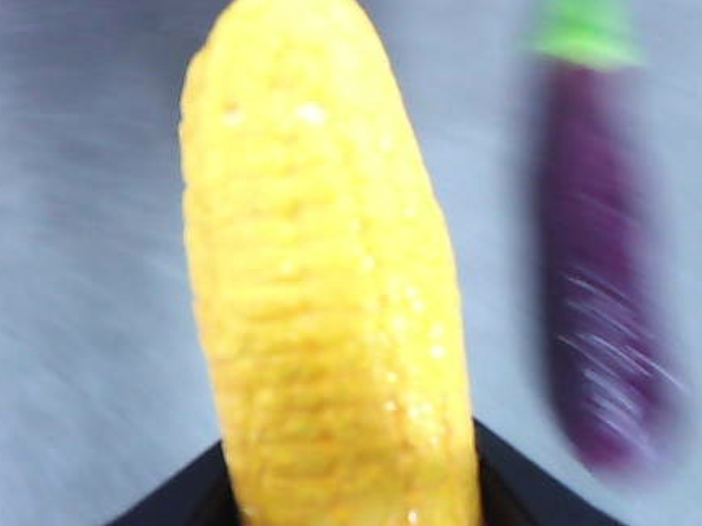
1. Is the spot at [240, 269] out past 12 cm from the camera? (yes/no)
No
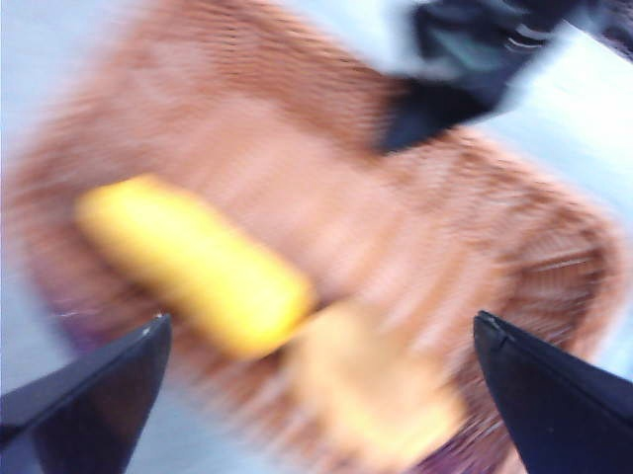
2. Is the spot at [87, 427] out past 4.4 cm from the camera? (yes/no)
Yes
